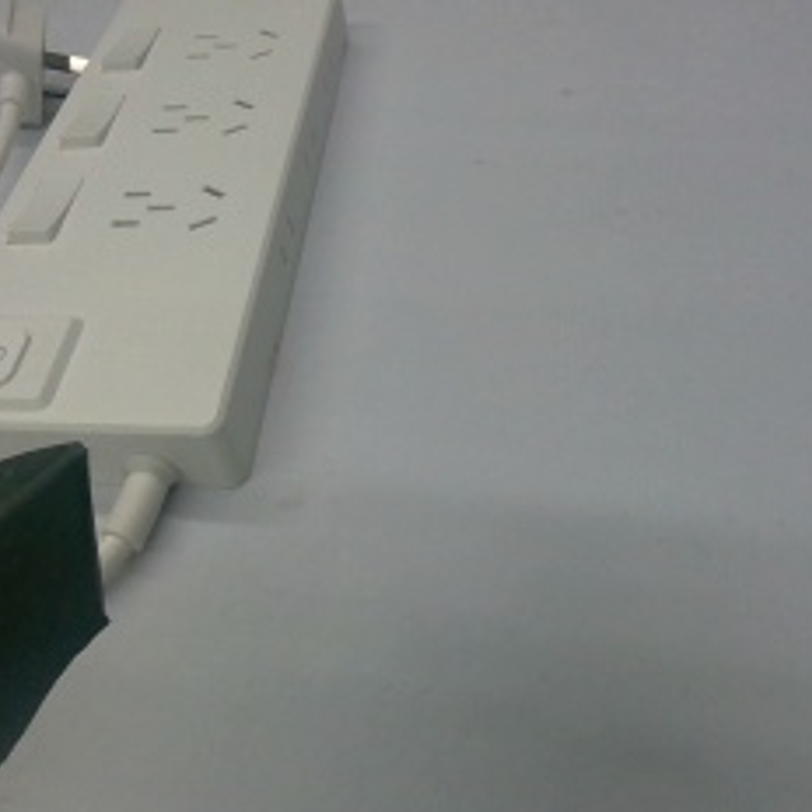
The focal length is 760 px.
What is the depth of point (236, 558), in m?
0.181
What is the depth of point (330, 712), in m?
0.159
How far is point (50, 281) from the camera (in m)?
0.206
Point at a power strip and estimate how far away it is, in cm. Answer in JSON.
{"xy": [103, 341], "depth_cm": 19.2}
